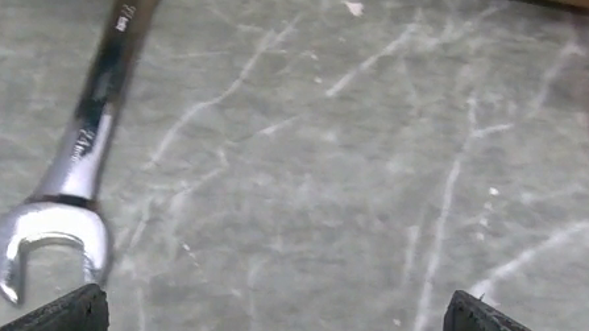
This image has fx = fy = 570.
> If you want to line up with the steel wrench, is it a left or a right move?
Left.
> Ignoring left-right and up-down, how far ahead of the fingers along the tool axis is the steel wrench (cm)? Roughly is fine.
Approx. 8 centimetres.
